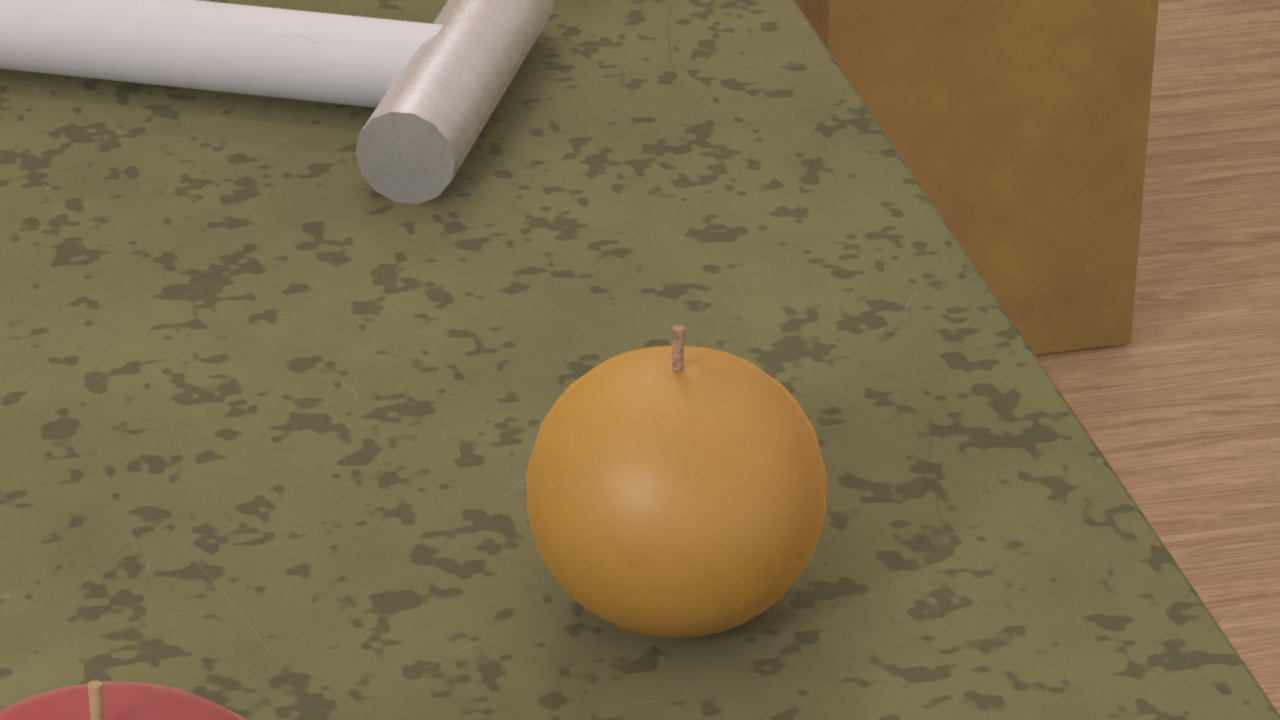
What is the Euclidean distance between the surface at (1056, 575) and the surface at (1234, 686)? 55 millimeters
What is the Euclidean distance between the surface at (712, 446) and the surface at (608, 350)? 146 millimeters
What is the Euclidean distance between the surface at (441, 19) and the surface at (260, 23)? 50 millimeters
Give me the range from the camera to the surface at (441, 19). 1028 millimeters
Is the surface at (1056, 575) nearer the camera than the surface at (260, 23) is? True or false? True
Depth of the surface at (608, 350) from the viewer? 916 millimeters
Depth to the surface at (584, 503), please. 776 millimeters
